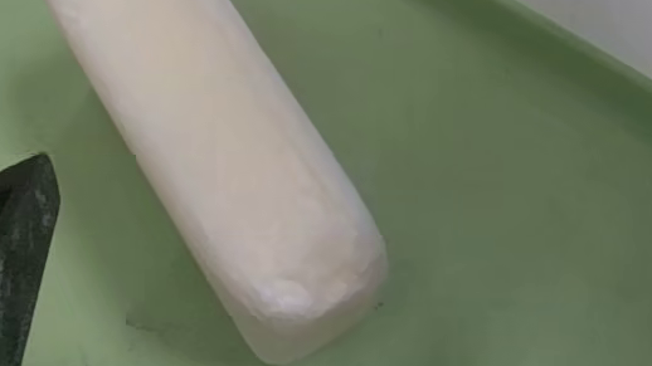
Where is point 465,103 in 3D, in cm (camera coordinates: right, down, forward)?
(3.3, -1.9, 19.5)

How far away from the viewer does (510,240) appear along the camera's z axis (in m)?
0.185

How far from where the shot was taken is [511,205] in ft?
0.616

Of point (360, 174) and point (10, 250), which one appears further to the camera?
point (360, 174)

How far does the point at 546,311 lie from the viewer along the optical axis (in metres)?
0.181

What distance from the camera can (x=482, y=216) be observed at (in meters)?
0.187

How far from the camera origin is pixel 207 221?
0.124m

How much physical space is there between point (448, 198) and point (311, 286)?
0.239 feet

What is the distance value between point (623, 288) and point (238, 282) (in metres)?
0.100

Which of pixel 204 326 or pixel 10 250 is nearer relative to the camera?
pixel 10 250

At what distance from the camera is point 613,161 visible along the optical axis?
19.1 centimetres

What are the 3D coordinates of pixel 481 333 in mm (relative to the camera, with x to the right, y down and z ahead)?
(34, 33, 179)

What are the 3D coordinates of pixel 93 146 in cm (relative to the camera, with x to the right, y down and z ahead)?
(-5.5, -0.9, 19.1)

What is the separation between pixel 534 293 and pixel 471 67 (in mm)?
56

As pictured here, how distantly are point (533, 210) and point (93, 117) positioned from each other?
105 millimetres

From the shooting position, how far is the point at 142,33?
5.22 inches

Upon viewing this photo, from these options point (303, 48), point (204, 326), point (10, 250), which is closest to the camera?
point (10, 250)

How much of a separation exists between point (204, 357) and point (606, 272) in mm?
91

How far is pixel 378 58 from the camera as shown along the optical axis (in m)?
0.198

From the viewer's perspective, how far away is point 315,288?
0.123 metres

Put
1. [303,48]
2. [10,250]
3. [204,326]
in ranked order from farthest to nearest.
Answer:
[303,48] → [204,326] → [10,250]

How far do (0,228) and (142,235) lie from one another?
0.087 m

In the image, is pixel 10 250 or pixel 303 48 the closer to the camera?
pixel 10 250
